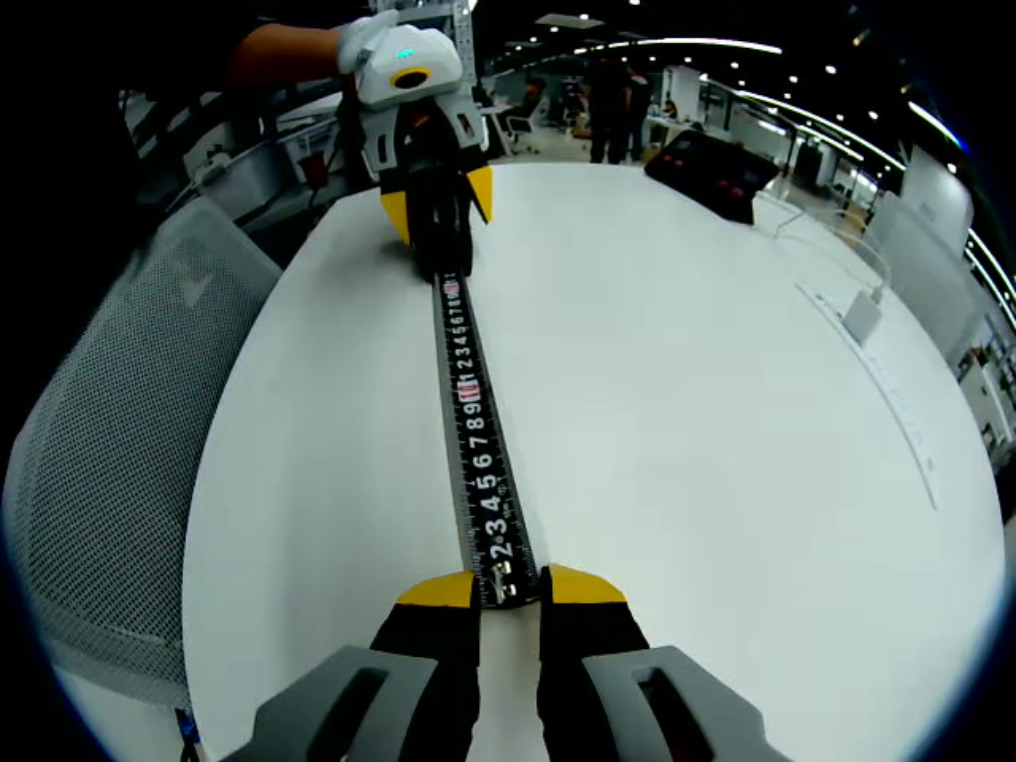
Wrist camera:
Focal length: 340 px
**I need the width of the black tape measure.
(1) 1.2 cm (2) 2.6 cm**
(2)

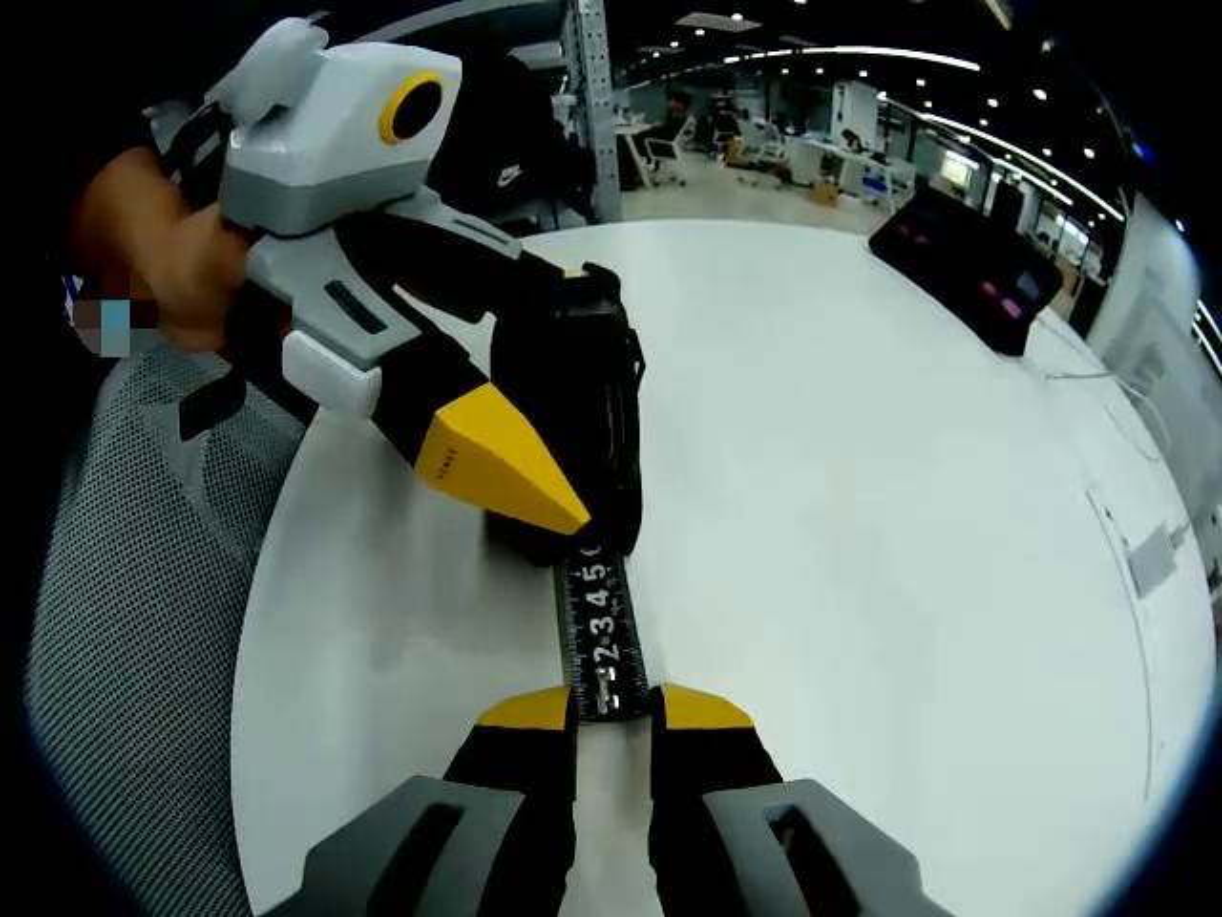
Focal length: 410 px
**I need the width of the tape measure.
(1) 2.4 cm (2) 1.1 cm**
(1)

